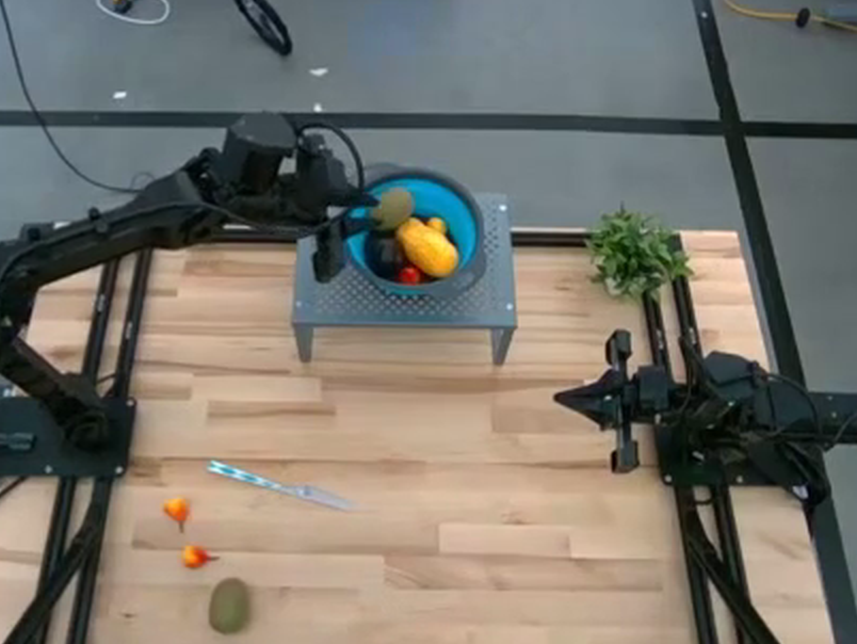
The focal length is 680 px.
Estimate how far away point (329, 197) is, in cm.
76.4
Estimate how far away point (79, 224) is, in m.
0.695
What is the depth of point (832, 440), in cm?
92.1
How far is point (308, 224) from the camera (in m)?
0.815
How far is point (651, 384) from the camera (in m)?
0.804
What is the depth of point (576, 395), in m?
0.886
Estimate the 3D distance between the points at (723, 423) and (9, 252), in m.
0.877
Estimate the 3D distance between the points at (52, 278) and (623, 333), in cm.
67.6
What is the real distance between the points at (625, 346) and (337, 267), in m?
0.385
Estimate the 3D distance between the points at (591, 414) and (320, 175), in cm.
46.2
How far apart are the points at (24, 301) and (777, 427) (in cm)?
88.6
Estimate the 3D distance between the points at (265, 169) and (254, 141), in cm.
3.4
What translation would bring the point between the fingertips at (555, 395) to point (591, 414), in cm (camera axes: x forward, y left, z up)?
0.4, -4.8, -2.5
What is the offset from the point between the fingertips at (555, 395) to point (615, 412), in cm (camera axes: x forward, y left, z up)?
-3.9, -6.4, -1.8
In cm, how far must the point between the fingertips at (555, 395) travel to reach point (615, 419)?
8.0
